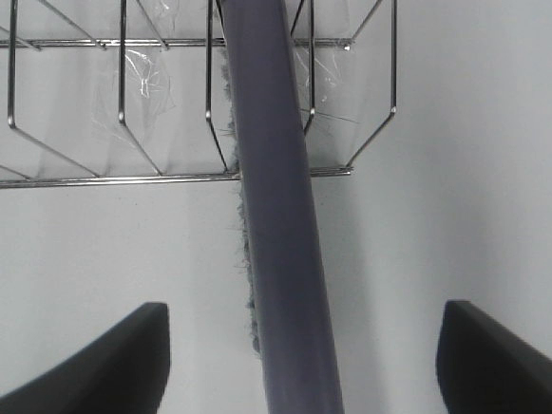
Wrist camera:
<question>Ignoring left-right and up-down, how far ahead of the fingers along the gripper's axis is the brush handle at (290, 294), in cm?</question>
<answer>roughly 6.0 cm</answer>
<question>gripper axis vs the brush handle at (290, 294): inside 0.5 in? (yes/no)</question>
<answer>no</answer>
